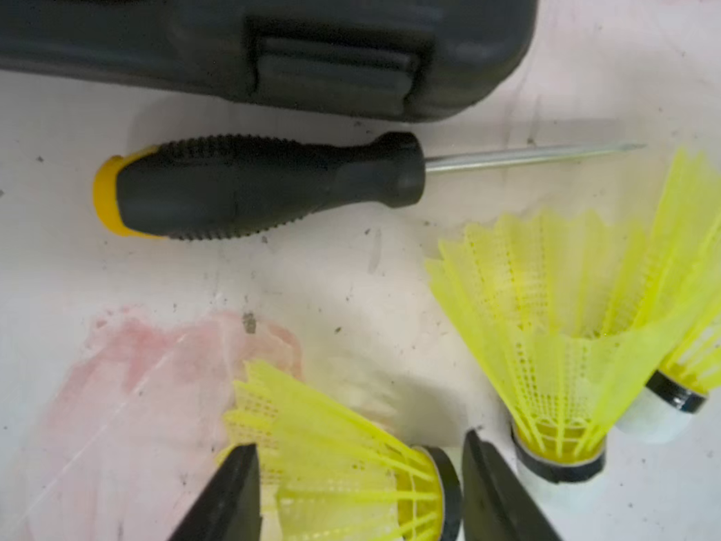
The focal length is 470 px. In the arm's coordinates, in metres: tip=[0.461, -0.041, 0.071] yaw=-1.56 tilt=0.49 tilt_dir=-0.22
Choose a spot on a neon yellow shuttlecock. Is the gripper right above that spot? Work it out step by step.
Neon yellow shuttlecock: at (369, 501)
Where the gripper would land: (342, 382)
Offset right in the picture ≈ 0.004 m
Offset up in the picture ≈ -0.018 m
Picture right, in the arm's axes = (cos(yaw), sin(yaw)) = (cos(-1.56), sin(-1.56)) = (0.011, -1.000)
Picture up, in the arm's axes = (-sin(yaw), cos(yaw)) = (1.000, 0.011)
Move = offset right · picture right + offset up · picture up = 0.004 · (0.011, -1.000) + (-0.018) · (1.000, 0.011) = (-0.018, -0.004) m
Target = tip + move = (0.461, -0.041) + (-0.018, -0.004) = (0.443, -0.045) m
Distance to move = √((-0.018)² + (-0.004)²) = 0.018 m
Lined up (within 0.02 m)? 0.018 < 0.02, so yes
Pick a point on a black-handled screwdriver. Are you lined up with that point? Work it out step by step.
Black-handled screwdriver: at (227, 184)
Where the gripper would land: (342, 382)
Offset right in the picture ≈ -0.031 m
Offset up in the picture ≈ 0.056 m
Picture right, in the arm's axes = (cos(yaw), sin(yaw)) = (cos(-1.56), sin(-1.56)) = (0.011, -1.000)
Picture up, in the arm's axes = (-sin(yaw), cos(yaw)) = (1.000, 0.011)
Move = offset right · picture right + offset up · picture up = -0.031 · (0.011, -1.000) + 0.056 · (1.000, 0.011) = (0.056, 0.032) m
Target = tip + move = (0.461, -0.041) + (0.056, 0.032) = (0.517, -0.009) m
Distance to move = √(0.056² + 0.032²) = 0.064 m
Lined up (within 0.02 m)? 0.064 ≥ 0.02, so no
